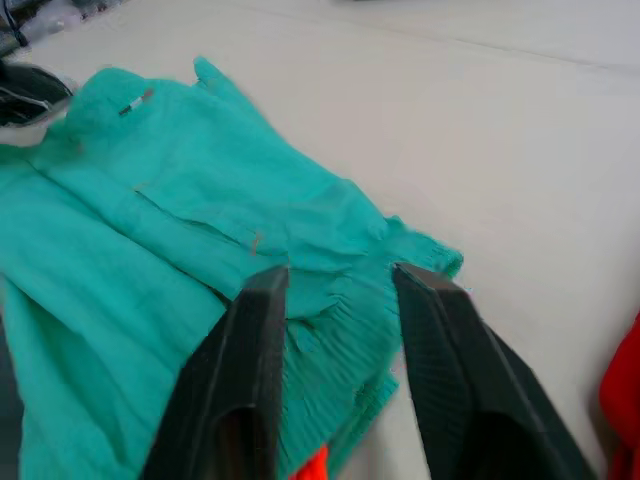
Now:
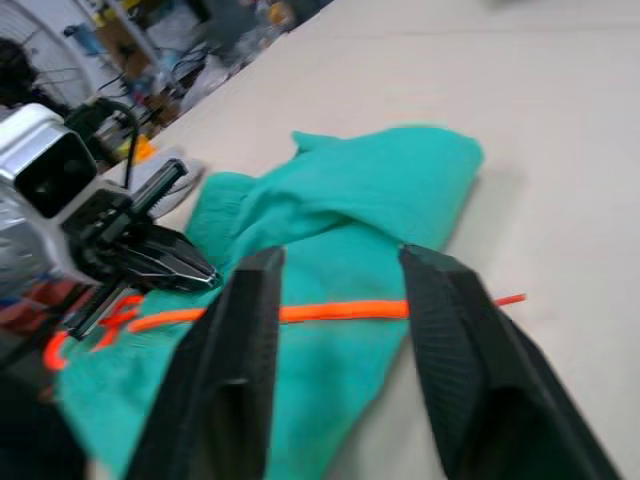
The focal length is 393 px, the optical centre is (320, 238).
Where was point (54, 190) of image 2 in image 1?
out of view
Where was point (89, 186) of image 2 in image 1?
out of view
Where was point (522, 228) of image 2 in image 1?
[331, 120]
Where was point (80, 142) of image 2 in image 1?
out of view
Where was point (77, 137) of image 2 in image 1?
out of view
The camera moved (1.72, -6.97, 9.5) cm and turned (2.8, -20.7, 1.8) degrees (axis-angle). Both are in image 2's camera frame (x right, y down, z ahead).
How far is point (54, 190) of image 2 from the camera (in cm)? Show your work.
In image 1: out of view, so can't triangulate
Depth by eye ≈ 20.5 cm
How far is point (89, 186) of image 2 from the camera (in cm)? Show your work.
In image 1: out of view, so can't triangulate
Depth by eye ≈ 22.6 cm
